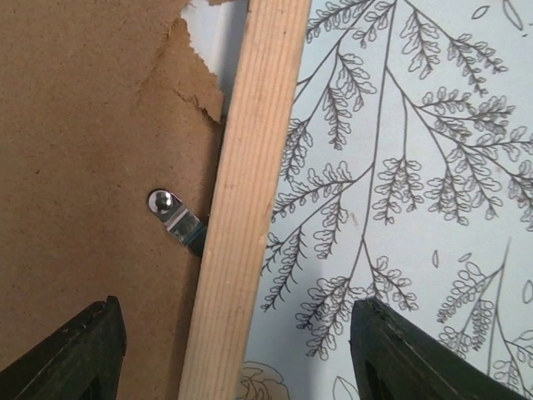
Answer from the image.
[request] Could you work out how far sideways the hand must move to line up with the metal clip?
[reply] 1.6 cm to the left.
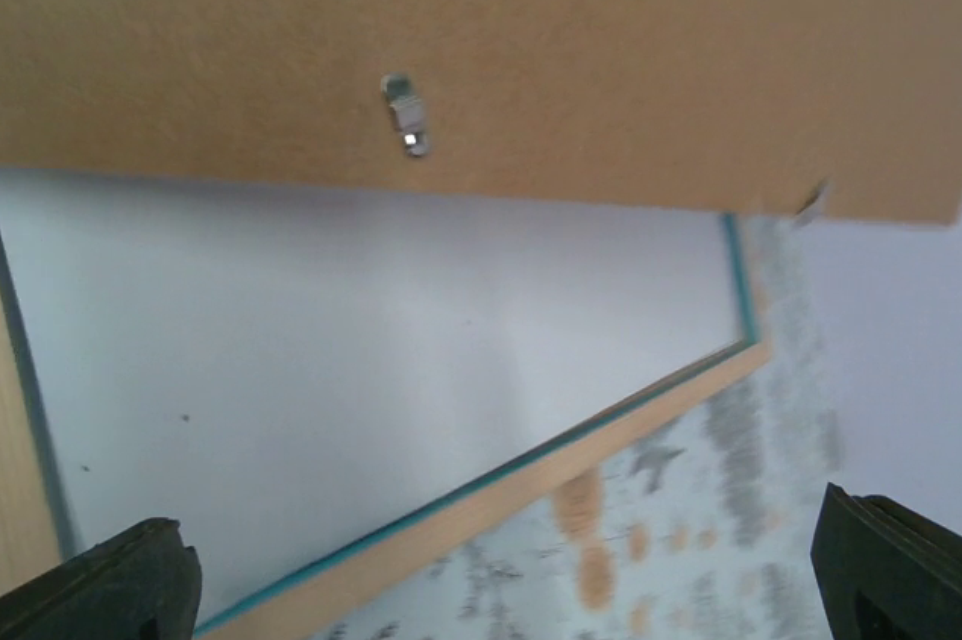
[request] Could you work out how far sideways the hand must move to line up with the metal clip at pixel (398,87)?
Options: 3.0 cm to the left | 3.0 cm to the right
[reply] 3.0 cm to the left
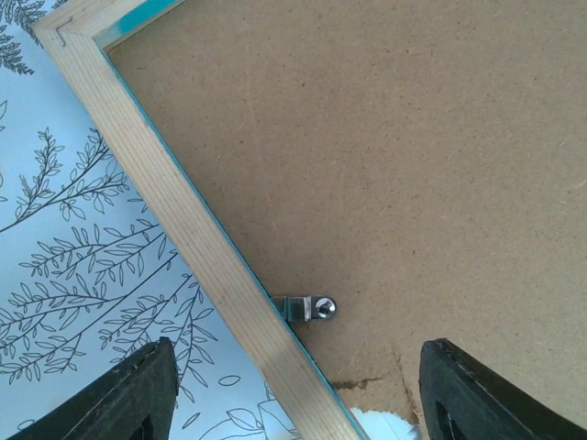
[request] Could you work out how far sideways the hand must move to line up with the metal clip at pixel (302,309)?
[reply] 0.2 cm to the right.
